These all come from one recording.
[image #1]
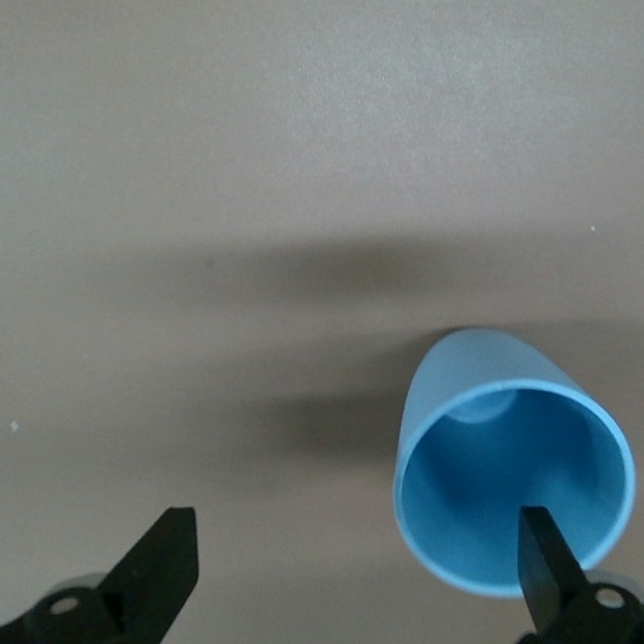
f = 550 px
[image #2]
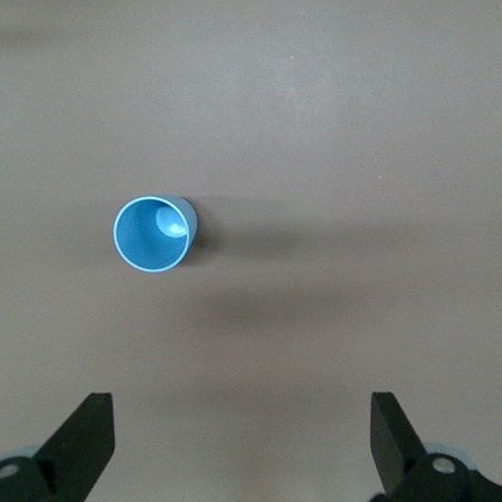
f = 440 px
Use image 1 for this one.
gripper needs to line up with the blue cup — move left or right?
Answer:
right
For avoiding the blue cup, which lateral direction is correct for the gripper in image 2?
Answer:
right
